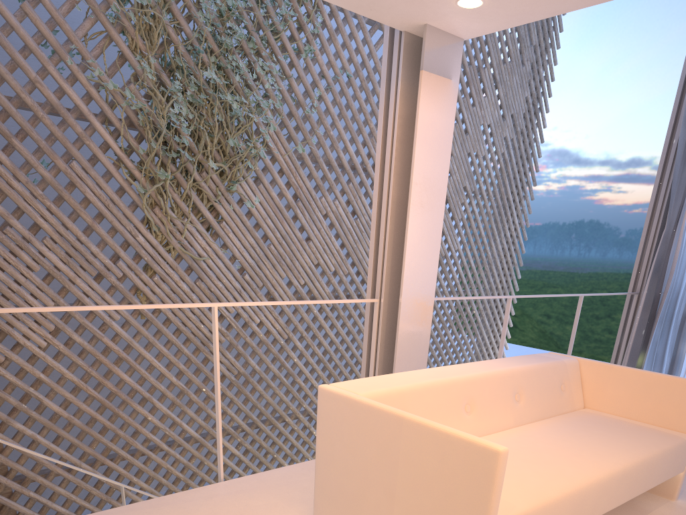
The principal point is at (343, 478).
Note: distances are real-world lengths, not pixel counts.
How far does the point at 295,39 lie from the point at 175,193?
109 cm

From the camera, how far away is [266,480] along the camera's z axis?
1.60 m

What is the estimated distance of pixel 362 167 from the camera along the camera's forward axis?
11.5ft

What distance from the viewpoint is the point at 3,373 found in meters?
2.35

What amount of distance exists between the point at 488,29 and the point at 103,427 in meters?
2.30

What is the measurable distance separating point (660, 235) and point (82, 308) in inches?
110

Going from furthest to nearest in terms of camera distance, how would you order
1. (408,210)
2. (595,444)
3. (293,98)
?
1. (293,98)
2. (408,210)
3. (595,444)

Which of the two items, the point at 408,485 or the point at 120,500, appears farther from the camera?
the point at 120,500

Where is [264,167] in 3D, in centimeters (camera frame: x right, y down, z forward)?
(-43, -171, 302)

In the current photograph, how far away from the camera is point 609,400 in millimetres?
1700

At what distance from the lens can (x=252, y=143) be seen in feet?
8.73

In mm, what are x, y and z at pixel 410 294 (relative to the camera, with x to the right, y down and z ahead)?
(205, -562, 1679)

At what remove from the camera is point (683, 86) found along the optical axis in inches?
99.8

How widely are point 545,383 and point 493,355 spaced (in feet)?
12.9

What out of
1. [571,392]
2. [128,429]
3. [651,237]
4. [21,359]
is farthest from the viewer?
[128,429]

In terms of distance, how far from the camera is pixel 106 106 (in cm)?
232

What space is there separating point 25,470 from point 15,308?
5.43ft

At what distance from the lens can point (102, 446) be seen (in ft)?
14.0

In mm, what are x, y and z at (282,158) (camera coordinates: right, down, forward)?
(-330, -1746, 3004)

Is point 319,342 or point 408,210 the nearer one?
point 408,210

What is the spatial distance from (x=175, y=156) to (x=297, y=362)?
4.39 feet

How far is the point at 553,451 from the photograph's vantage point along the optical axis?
131cm

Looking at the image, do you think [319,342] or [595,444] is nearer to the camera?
[595,444]
